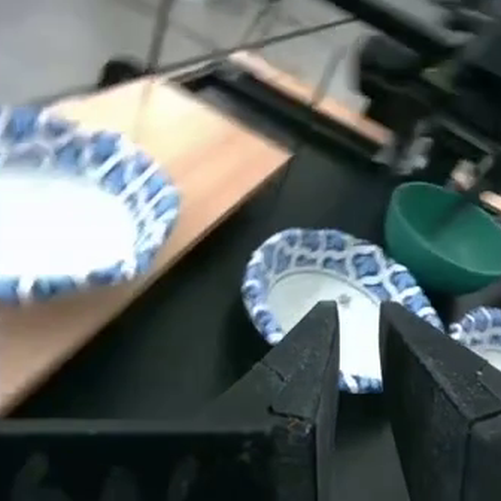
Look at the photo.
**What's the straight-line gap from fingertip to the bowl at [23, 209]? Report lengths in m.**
0.326 m

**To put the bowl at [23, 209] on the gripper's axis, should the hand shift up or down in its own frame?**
down

